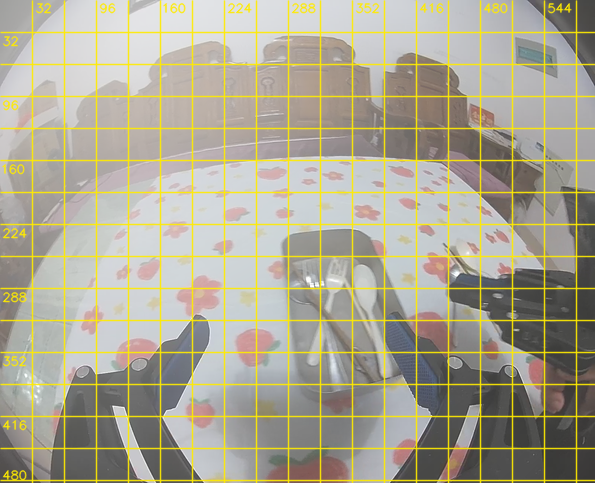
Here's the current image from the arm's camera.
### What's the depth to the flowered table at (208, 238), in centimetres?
About 39.1 cm

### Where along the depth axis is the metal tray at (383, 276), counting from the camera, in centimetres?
About 26.9 cm

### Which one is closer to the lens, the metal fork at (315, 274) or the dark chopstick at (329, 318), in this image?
The dark chopstick

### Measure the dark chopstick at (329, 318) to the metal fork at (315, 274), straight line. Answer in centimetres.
About 7.6 cm

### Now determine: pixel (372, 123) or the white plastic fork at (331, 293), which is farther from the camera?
Pixel (372, 123)

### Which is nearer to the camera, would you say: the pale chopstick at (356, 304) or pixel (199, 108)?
The pale chopstick at (356, 304)

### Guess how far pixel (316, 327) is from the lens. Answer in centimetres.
About 26.7 cm

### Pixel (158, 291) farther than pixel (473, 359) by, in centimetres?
About 9.4 cm

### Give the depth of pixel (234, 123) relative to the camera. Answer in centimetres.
About 110.0 cm

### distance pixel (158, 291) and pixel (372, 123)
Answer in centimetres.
About 130.9 cm

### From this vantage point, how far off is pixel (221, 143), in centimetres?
About 114.7 cm

